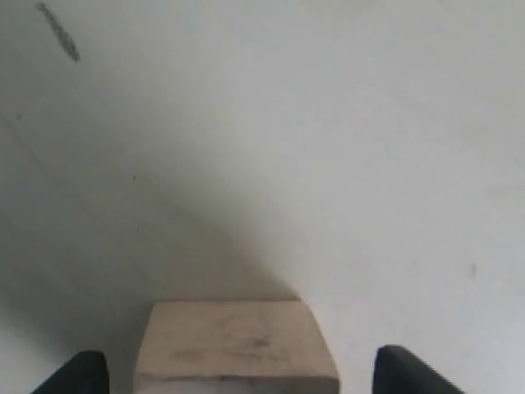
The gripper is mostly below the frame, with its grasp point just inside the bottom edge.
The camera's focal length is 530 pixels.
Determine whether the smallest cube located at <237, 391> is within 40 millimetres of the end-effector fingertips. Yes
